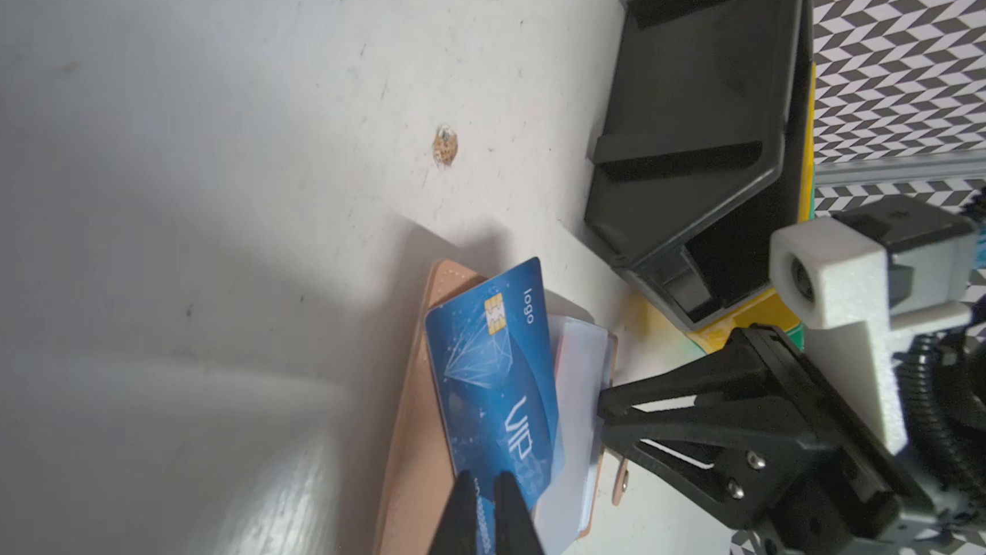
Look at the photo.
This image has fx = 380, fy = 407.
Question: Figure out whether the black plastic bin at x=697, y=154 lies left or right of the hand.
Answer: right

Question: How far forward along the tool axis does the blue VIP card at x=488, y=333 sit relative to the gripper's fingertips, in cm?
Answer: 3.9 cm

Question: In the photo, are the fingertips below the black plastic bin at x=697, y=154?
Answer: yes

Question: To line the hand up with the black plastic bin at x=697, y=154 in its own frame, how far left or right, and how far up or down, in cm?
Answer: 9.9 cm right, 5.2 cm up

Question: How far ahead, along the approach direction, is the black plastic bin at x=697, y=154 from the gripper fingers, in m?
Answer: 0.103 m

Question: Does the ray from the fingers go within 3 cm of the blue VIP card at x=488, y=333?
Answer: yes

